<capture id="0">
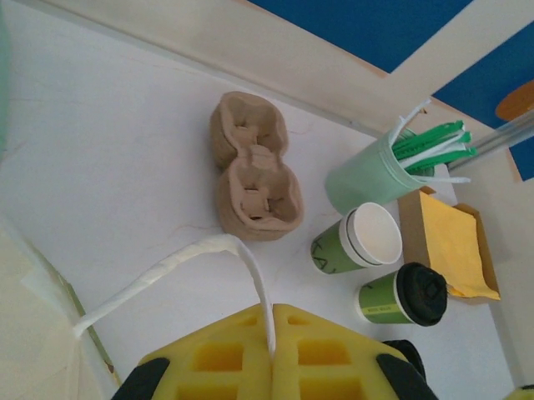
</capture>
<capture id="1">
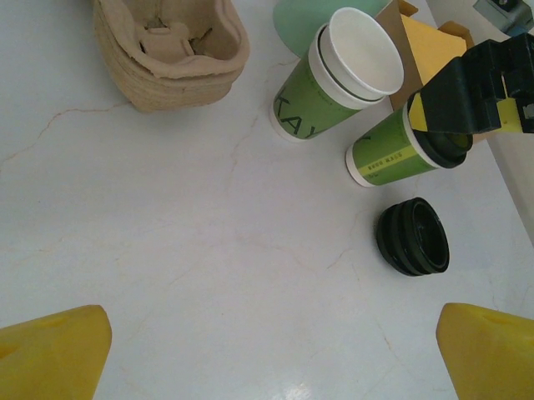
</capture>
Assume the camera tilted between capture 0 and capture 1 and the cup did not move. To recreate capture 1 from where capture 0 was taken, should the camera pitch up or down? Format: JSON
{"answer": "down"}
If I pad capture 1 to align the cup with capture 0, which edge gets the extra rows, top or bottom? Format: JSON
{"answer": "top"}
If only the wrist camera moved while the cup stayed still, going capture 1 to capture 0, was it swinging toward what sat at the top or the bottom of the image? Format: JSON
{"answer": "the top"}
